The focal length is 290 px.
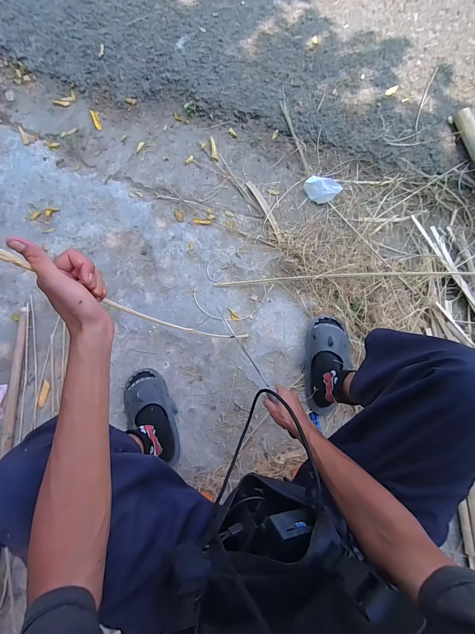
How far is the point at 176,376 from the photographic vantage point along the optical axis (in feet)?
3.09

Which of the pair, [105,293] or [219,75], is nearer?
[105,293]

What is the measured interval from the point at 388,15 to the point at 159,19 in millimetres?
974

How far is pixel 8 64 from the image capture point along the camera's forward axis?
131.9 centimetres

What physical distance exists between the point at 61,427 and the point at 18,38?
72.53 inches

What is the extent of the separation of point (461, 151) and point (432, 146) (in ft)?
0.32

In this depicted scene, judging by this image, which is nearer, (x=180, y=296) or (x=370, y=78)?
(x=180, y=296)

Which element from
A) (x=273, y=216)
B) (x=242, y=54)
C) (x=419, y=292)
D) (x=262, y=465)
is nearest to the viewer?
(x=262, y=465)

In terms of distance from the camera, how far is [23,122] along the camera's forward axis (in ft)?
4.17

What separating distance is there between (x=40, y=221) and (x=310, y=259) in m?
1.02

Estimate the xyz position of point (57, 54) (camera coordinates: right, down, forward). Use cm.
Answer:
(-78.4, -114.0, 127.7)

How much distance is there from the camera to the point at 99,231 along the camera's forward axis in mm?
1109

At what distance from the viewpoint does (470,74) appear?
1131mm

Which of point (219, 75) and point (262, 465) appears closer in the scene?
point (262, 465)

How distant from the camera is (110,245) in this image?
1.09 metres

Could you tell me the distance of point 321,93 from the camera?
1.13m

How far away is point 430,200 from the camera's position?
1.06 meters

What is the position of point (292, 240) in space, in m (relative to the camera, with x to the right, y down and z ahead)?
(0.194, -0.271, 1.039)

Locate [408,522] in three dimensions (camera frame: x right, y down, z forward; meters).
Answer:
(0.211, 0.253, 0.363)

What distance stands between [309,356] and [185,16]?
1.52 m

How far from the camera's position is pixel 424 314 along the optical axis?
937mm

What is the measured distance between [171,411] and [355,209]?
936mm

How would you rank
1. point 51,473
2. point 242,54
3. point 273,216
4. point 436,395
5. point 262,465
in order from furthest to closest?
1. point 242,54
2. point 273,216
3. point 262,465
4. point 436,395
5. point 51,473
